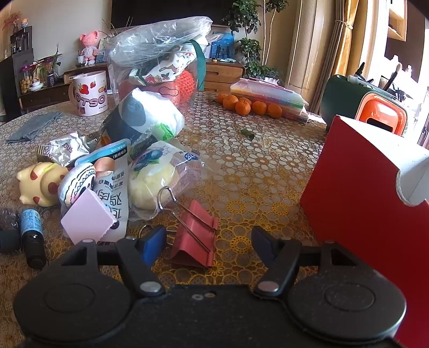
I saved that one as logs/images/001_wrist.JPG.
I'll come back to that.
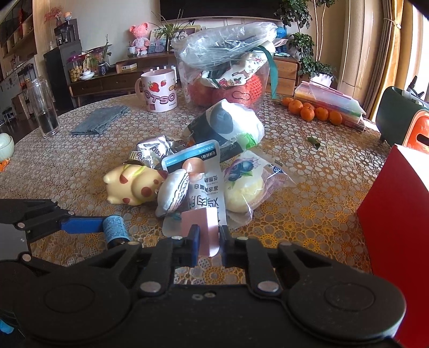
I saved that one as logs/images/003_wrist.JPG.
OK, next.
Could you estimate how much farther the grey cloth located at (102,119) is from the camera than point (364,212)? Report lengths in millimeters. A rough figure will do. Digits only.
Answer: 232
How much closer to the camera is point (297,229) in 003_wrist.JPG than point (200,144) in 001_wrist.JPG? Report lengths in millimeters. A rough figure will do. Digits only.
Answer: 96
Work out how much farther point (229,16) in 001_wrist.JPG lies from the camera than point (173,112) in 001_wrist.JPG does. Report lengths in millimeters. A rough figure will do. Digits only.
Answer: 979
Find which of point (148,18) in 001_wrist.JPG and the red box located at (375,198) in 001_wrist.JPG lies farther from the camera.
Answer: point (148,18) in 001_wrist.JPG
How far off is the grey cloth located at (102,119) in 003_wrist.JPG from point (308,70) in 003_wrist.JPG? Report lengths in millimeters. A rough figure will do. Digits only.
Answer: 1490
